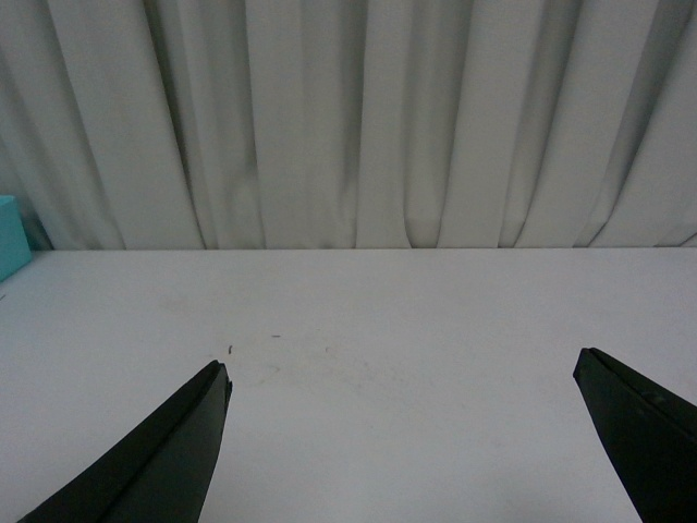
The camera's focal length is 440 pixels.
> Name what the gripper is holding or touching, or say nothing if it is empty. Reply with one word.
Nothing
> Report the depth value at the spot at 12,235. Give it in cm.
62cm
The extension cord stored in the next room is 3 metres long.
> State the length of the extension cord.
3 metres
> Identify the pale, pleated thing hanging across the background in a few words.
A light grey curtain
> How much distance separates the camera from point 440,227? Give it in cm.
64cm
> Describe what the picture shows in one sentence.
Two dark gripper fingers reach over a mostly bare white tabletop, with a pale grey curtain behind it and part of a teal object at the left edge.
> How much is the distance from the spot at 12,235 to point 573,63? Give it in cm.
78cm
